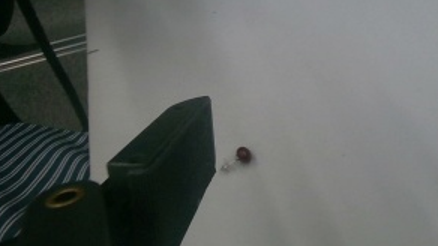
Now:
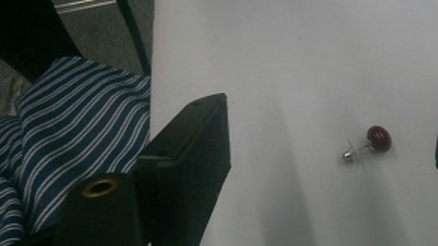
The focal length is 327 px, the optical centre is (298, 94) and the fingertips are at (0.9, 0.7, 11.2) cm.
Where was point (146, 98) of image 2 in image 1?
[86, 150]
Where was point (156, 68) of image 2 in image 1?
[94, 125]
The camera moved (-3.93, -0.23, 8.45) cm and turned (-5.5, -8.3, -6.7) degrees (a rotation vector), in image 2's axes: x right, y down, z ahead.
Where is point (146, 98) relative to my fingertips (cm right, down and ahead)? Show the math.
Match in image 1: (86, 150)
Lens distortion: small
Corrected for the turn = (86, 150) rotated by (5.5, 8.3, 6.7) degrees = (146, 95)
Parallax in y = 95 - 98 = -3 px, too small to triangulate
Depth by eye ~ 24.2 cm
Right of the camera = (x - centre x) * depth / focal length = (146 - 298) * 24.2 / 327 = -11.2 cm
Down from the camera = (y - centre y) * depth / focal length = (98 - 94) * 24.2 / 327 = 0.3 cm
Offset = (right, down, depth) - fingertips = (-11.2, 0.3, 24.2) - (0.9, 0.7, 11.2) = (-12.1, -0.4, 13.0) cm
If I closed now, would that point be between the fingertips? no
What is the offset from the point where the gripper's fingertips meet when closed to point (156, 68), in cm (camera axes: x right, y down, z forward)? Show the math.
Match in image 1: (94, 125)
Lens distortion: small
Corrected for the turn = (94, 125) rotated by (5.5, 8.3, 6.7) degrees = (155, 73)
Parallax in y = 73 - 68 = 5 px, too small to triangulate
Depth by eye ~ 16.1 cm
Right of the camera = (x - centre x) * depth / focal length = (156 - 298) * 16.1 / 327 = -7.0 cm
Down from the camera = (y - centre y) * depth / focal length = (68 - 94) * 16.1 / 327 = -1.3 cm
Offset = (right, down, depth) - fingertips = (-7.0, -1.3, 16.1) - (0.9, 0.7, 11.2) = (-7.9, -2.0, 4.9) cm
If I closed now, would that point be between the fingertips? no
